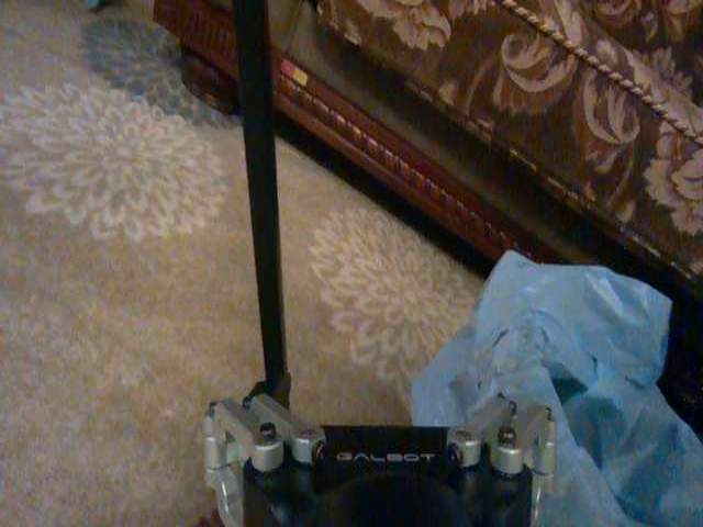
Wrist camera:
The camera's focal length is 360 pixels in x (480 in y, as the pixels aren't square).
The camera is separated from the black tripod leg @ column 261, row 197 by 24.8 centimeters.
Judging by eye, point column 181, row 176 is 62.8 centimeters from the camera.
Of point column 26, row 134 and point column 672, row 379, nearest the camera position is point column 26, row 134.
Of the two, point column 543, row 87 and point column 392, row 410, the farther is point column 543, row 87.
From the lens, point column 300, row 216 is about 73.3 centimeters away.
